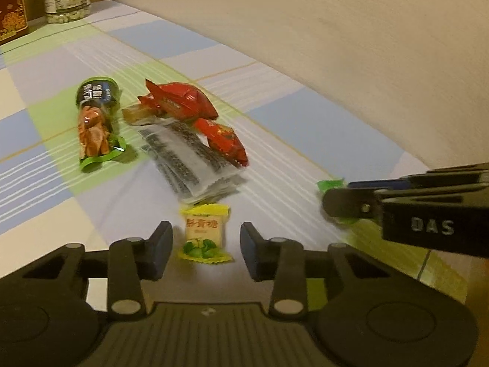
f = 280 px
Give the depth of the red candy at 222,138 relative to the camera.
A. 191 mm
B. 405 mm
A. 191 mm
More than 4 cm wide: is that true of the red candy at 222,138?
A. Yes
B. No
B. No
